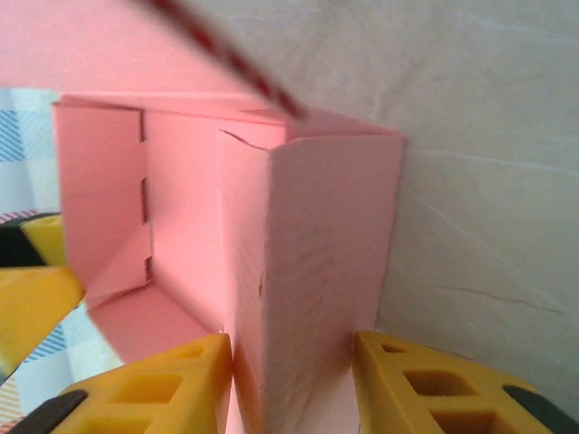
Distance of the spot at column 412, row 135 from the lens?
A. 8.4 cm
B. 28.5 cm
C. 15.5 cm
A.
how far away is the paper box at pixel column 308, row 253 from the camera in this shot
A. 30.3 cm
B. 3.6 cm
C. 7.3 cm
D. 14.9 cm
C.
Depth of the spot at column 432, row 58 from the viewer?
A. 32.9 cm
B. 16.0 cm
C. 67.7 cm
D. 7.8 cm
D.
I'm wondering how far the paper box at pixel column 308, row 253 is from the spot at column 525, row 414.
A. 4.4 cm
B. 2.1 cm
A.
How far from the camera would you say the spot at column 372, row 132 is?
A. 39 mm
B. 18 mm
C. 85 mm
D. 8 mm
C.
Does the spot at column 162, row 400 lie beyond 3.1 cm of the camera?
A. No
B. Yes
B.
